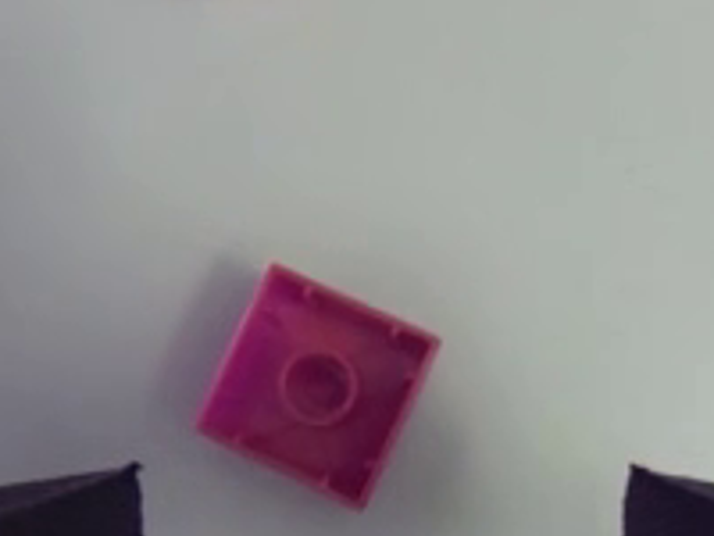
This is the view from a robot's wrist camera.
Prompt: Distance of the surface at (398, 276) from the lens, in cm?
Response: ~15.8 centimetres

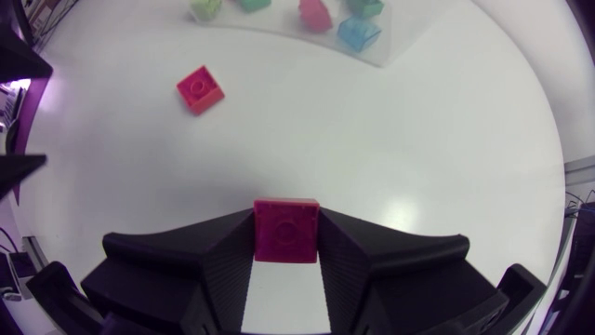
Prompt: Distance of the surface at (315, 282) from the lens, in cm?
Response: ~15.4 centimetres

